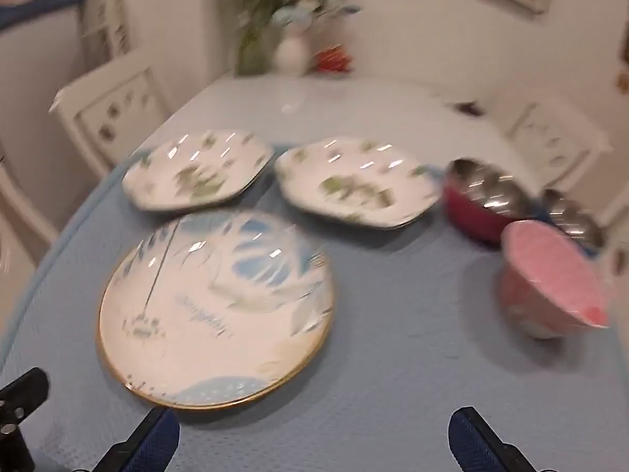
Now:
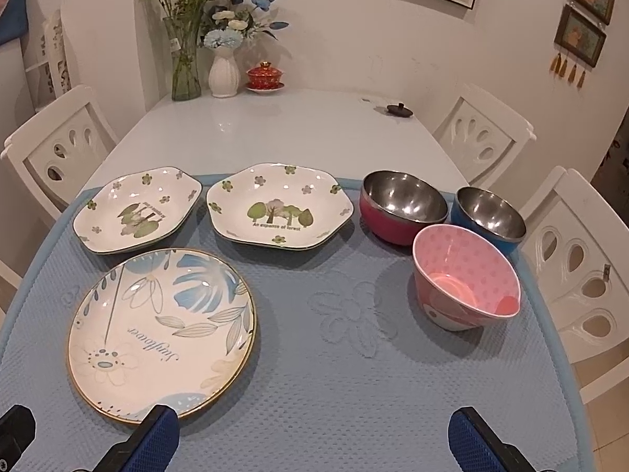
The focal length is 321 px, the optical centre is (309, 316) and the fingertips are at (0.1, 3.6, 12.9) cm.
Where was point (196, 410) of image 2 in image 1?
[248, 399]
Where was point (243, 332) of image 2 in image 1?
[315, 312]
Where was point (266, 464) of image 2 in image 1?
out of view
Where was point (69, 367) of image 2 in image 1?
[99, 332]
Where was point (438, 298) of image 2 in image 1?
[531, 297]
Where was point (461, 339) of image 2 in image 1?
[542, 349]
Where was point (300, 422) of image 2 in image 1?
[369, 427]
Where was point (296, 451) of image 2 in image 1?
[357, 462]
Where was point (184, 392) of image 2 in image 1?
[236, 376]
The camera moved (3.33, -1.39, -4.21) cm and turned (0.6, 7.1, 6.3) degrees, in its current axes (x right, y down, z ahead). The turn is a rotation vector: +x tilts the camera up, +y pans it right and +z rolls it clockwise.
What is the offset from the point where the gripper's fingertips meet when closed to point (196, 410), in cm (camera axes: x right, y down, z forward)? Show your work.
Match in image 1: (248, 399)
Lens distortion: too large to triangulate
Estimated depth ≈ 23.9 cm
Right of the camera ≈ -9.1 cm
Down from the camera ≈ 7.5 cm
From the fingertips = (right, down, depth) - fingertips = (-9.1, 7.5, 23.9) - (0.1, 3.6, 12.9) = (-9.2, 3.9, 11.0) cm
Between the fingers? no
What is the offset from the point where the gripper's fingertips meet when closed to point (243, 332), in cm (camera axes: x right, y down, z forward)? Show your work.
Match in image 1: (315, 312)
Lens distortion: small
Corrected for the turn = (315, 312) rotated by (-0.6, -7.1, -6.3) degrees = (275, 317)
Parallax in x = 275 - 243 = 32 px
Pixels from centre = 275 - 309 = -34 px
Depth = (focal length * move right - pixels from centre * move ahead) / parallax = (321 * 3.33 - (-34) * (-4.21)) / 32 = (1068.93 - 143.14) / 32 = 925.79 / 32 = 28.9 cm
Right of the camera = (x - centre x) * depth / focal length = (243 - 309) * 28.9 / 321 = -5.9 cm
Down from the camera = (y - centre y) * depth / focal length = (332 - 316) * 28.9 / 321 = 1.4 cm
From the fingertips = (right, down, depth) - fingertips = (-5.9, 1.4, 28.9) - (0.1, 3.6, 12.9) = (-6.0, -2.2, 16.0) cm
Between the fingers? no
